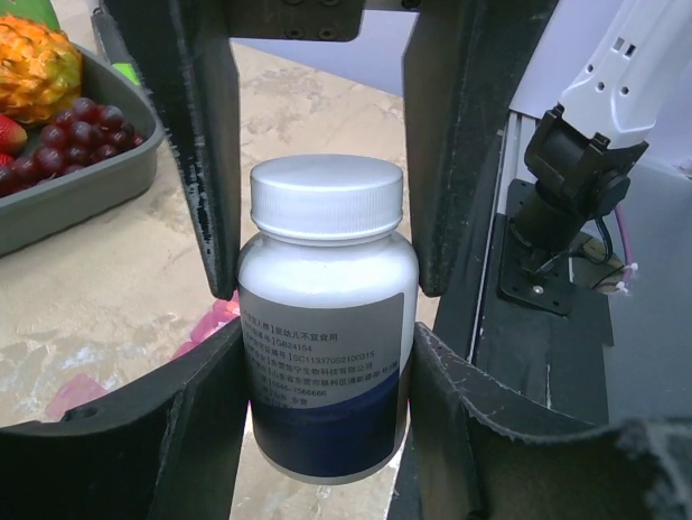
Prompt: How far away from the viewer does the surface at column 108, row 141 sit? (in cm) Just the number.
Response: 40.0

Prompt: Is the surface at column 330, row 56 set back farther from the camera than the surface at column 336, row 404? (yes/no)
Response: Yes

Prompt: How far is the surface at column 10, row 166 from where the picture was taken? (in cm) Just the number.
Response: 35.4

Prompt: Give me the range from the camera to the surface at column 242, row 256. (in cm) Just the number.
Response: 11.3

